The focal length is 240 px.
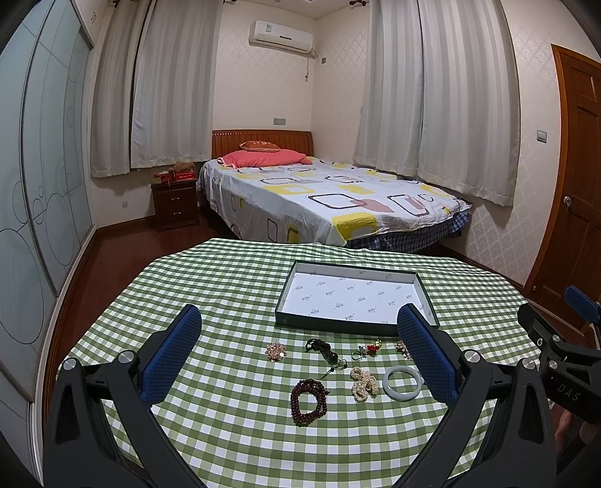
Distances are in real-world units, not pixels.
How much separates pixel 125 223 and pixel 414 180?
9.723 feet

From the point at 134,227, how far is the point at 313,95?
9.187ft

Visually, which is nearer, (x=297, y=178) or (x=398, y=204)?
(x=398, y=204)

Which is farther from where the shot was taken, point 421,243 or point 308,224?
point 421,243

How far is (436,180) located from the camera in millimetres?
1676

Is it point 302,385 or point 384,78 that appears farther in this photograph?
point 384,78

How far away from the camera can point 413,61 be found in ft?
4.75

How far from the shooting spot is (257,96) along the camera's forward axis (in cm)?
241.7

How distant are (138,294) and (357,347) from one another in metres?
0.52

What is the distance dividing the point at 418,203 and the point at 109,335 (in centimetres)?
152.2

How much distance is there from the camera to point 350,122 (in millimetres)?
2420

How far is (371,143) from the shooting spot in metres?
2.14

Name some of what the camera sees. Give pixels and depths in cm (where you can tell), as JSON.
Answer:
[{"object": "dark red bead bracelet", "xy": [308, 401]}, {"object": "red charm", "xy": [370, 348], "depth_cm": 37.8}, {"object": "bed", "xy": [330, 200], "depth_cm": 105.2}, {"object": "pearl bracelet", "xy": [363, 383]}, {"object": "wooden nightstand", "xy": [175, 204], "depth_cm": 203.7}, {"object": "shallow dark-rimmed tray", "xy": [288, 319], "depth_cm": 43.3}]

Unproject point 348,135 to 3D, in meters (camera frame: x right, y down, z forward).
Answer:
(0.557, -1.251, 2.482)

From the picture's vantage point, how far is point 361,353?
0.38 meters

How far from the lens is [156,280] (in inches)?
21.25

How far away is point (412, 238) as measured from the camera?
3.700ft

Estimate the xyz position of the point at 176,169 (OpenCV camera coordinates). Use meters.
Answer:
(-1.214, -0.727, 2.004)
